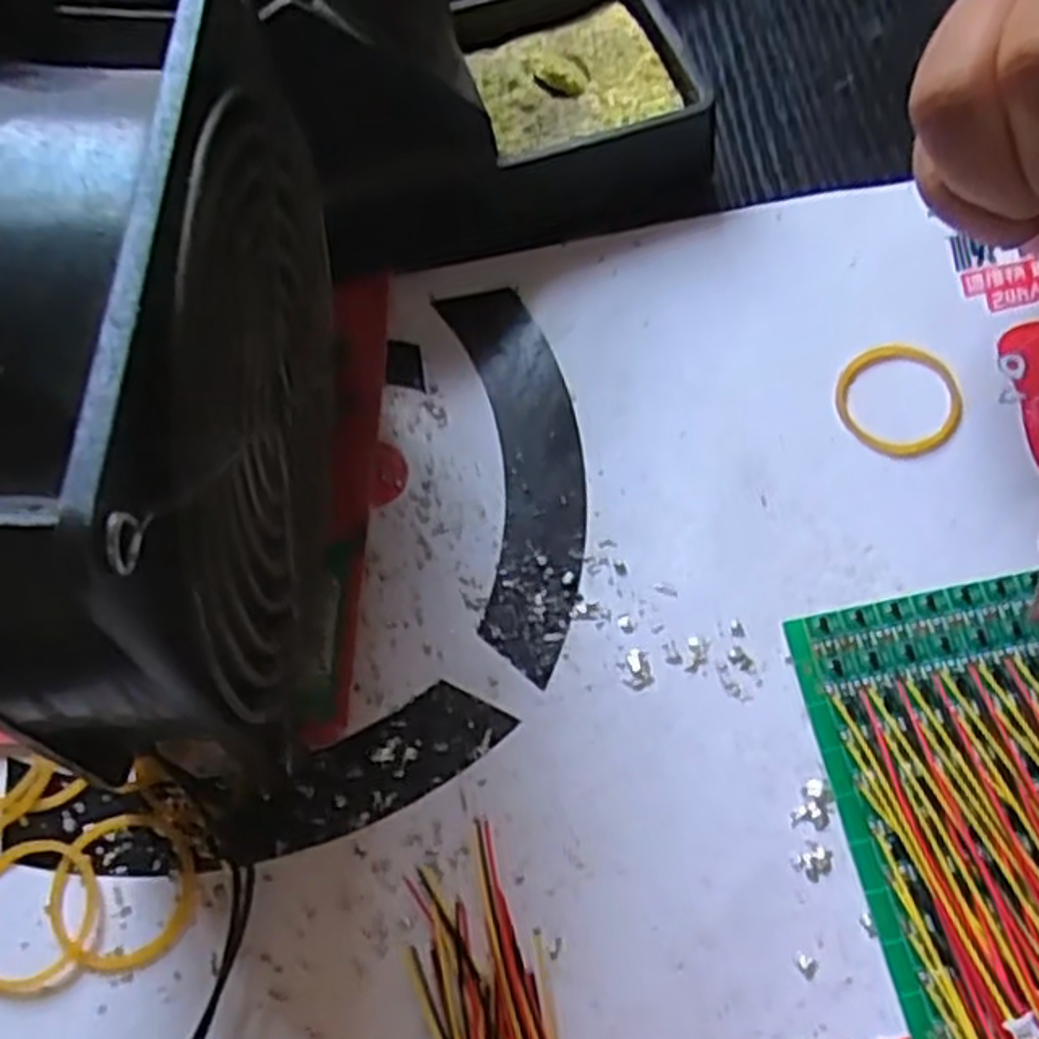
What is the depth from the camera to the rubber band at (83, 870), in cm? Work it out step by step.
Edges: (125, 814), (125, 975)
True span across the line of sight ≈ 3.4 cm
Apparent span = 975 - 814 = 161 px
Focal length ≈ 1000 px
Depth = focal length × true span / apparent span = 1000 × 3.4 / 161 = 21.1 cm
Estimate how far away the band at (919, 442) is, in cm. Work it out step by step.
Edges: (834, 401), (963, 402)
True span across the line of sight ≈ 3.3 cm
Apparent span = √((963 - 834)² + (402 - 401)²) = 129 px
Depth = focal length × true span / apparent span = 1000 × 3.3 / 129 = 25.6 cm
